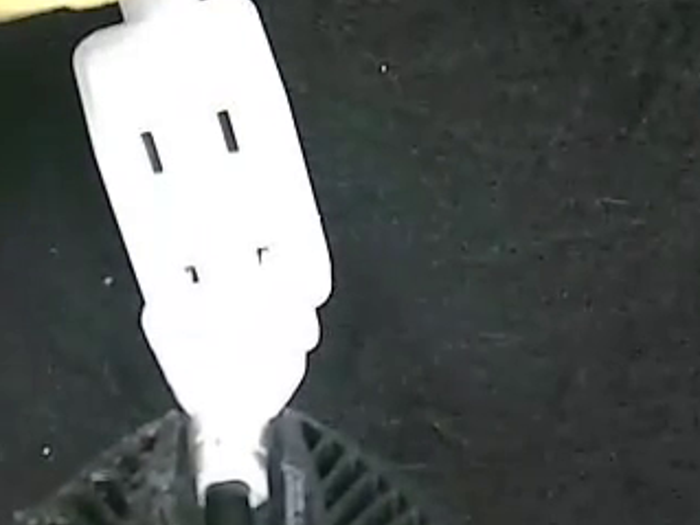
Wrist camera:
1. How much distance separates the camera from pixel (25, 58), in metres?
0.162
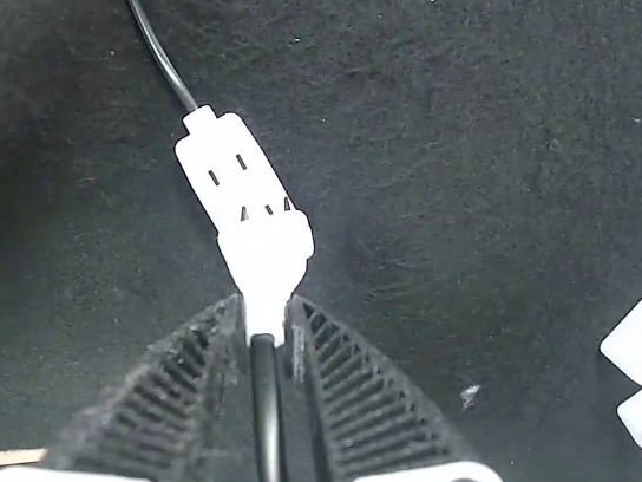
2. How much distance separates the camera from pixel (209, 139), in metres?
0.201
